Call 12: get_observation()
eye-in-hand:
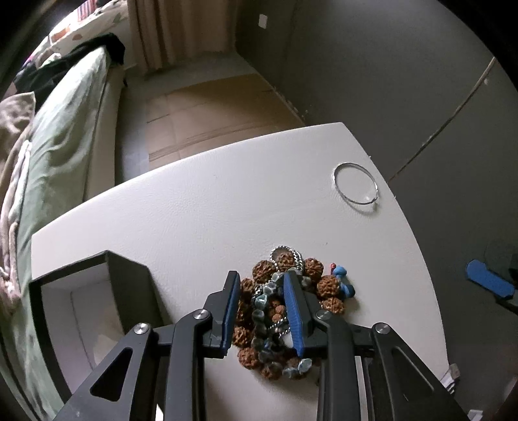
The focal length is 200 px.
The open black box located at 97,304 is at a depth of 0.115m.
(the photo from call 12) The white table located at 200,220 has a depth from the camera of 0.153m.
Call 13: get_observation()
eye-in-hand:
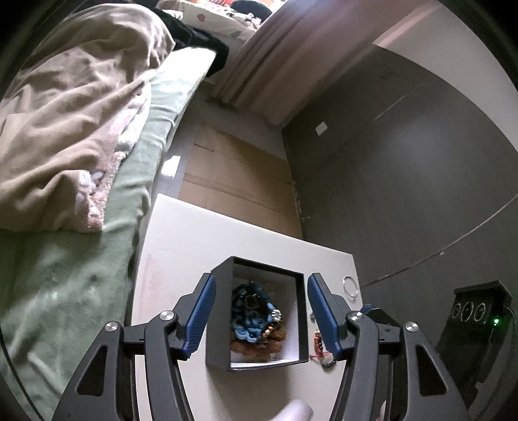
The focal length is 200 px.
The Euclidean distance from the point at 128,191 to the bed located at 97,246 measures 0.086m.
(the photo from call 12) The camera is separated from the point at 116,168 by 0.634m.
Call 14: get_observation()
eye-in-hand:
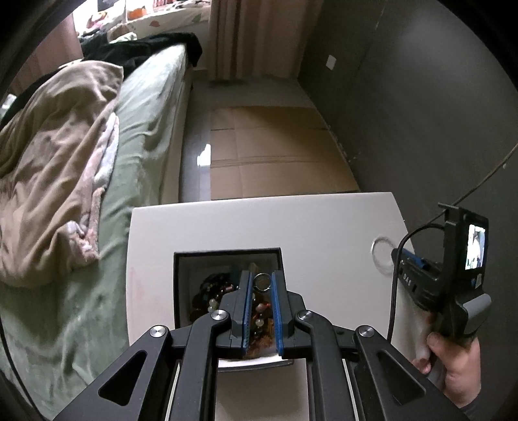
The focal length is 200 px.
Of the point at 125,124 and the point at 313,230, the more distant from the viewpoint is the point at 125,124.
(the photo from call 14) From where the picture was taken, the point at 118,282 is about 0.206m away.
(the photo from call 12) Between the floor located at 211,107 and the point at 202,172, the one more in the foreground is the point at 202,172.
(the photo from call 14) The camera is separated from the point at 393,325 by 0.208m.
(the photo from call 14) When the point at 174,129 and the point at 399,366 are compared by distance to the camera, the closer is the point at 399,366.
